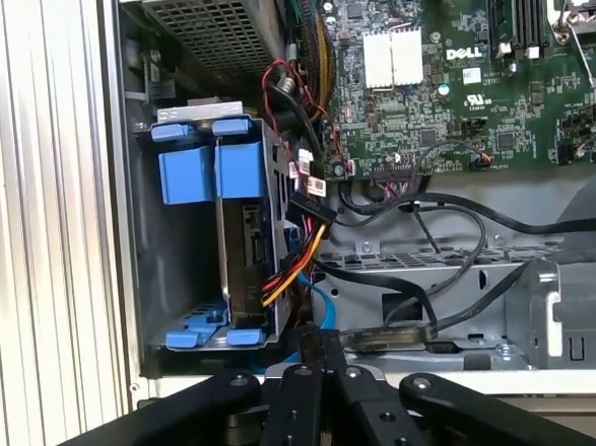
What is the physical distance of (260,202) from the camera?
20.3 cm

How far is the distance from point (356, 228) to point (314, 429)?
0.267 metres

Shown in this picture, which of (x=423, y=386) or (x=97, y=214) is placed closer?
(x=423, y=386)

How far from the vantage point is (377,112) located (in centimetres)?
32.4

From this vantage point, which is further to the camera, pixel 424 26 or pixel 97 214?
pixel 97 214

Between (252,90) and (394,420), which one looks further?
(252,90)

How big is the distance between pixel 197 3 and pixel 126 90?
56 mm

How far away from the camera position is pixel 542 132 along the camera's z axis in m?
0.317

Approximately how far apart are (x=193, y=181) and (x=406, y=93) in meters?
0.199

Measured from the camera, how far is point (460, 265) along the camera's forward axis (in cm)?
25.1

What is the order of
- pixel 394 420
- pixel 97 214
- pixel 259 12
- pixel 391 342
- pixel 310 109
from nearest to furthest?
pixel 394 420 < pixel 391 342 < pixel 259 12 < pixel 310 109 < pixel 97 214

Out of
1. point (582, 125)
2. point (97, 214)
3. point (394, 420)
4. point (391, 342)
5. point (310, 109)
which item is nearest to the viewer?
point (394, 420)

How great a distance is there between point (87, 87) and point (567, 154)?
1.355 ft

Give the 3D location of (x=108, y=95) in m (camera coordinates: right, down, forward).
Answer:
(-0.091, -0.061, 0.190)

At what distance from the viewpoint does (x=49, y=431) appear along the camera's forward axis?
37.1cm

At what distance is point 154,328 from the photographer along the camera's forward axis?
0.214m

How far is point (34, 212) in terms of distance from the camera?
1.235 ft

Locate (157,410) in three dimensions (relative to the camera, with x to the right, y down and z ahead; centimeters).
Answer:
(-3.1, 4.2, 8.8)

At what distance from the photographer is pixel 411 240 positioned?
33.8cm

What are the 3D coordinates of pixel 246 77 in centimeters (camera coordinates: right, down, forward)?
(-3.9, -11.1, 30.5)

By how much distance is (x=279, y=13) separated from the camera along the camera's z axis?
0.987 ft

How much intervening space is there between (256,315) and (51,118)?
309mm

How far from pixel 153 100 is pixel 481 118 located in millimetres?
246
